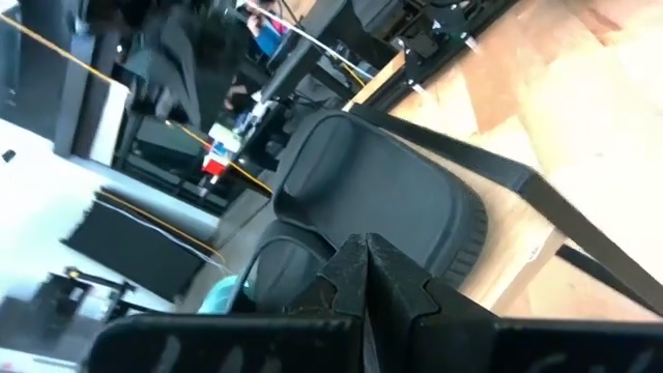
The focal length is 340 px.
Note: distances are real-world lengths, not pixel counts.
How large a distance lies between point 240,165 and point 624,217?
2.619 meters

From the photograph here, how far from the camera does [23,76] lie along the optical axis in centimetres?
338.6

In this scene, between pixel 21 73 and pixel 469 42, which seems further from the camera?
pixel 21 73

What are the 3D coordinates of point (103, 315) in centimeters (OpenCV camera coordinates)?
(-199.5, 108.2, 286.2)

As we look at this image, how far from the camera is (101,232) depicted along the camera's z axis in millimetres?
4335

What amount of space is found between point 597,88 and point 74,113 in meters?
4.685

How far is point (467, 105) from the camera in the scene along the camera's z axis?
0.471m

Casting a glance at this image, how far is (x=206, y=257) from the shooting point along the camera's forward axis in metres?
4.702

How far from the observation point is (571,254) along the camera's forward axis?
273mm

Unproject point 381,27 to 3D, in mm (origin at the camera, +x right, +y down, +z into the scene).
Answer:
(73, -252, 518)

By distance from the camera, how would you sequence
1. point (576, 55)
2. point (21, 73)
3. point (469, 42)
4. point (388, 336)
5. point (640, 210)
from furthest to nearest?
point (21, 73) > point (469, 42) > point (576, 55) > point (640, 210) > point (388, 336)

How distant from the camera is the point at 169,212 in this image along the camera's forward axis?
481.2cm

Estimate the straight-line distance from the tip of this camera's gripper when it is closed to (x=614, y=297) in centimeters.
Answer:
23.5

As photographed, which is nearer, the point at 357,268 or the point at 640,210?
the point at 357,268

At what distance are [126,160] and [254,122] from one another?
320.5cm

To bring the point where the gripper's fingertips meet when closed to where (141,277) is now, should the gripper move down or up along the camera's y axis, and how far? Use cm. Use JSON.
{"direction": "down", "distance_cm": 115.2}

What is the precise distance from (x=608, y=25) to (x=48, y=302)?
365.4 cm

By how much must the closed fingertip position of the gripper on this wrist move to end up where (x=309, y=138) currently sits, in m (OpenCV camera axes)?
(-0.030, -0.060, 0.156)

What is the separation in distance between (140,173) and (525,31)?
5174 mm

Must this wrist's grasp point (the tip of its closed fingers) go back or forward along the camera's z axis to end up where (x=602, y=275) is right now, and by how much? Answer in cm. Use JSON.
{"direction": "forward", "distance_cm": 13.9}

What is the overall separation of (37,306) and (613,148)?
3.639 metres

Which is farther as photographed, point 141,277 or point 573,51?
point 141,277

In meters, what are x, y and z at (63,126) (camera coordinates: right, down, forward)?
(-3.092, -0.720, 3.789)

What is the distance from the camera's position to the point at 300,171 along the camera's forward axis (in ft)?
0.864

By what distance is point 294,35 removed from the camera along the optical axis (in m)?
1.044

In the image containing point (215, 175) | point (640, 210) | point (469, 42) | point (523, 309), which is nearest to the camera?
point (640, 210)

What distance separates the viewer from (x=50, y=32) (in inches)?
126.26
